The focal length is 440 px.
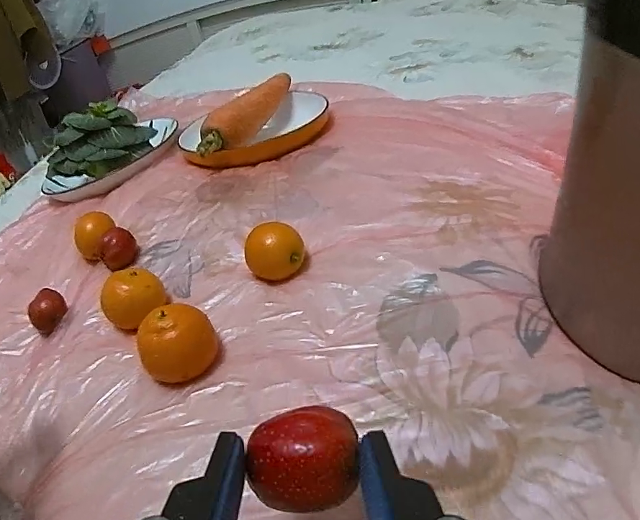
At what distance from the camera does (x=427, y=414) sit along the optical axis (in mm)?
181

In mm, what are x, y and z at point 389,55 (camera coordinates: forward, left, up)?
(662, -114, 335)

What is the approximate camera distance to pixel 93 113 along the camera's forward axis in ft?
1.456

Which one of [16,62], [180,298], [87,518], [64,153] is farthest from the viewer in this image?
[16,62]

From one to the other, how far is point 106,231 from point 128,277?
0.279 feet

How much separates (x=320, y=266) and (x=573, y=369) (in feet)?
0.530

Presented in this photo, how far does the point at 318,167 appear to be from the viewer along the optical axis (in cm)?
38.0

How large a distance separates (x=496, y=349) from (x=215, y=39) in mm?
1229

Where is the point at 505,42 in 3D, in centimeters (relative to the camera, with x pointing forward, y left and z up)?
(67.9, -32.9, 40.1)

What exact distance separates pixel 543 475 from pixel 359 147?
0.318 m

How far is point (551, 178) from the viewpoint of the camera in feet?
1.044

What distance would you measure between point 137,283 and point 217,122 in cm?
21.3

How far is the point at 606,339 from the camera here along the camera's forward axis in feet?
0.642

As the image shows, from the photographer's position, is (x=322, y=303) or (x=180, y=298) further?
(x=180, y=298)

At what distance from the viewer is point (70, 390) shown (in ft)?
0.760

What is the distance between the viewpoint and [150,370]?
218 mm

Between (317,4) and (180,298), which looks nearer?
(180,298)

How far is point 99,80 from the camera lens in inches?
75.55

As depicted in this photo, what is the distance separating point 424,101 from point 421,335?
0.318m

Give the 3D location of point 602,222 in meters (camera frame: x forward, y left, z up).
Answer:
(0.180, -0.134, 0.023)

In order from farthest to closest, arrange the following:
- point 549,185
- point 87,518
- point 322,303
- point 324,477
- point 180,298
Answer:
point 549,185, point 180,298, point 322,303, point 87,518, point 324,477

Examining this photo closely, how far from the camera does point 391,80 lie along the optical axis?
54.3cm

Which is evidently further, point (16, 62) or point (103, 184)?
point (16, 62)
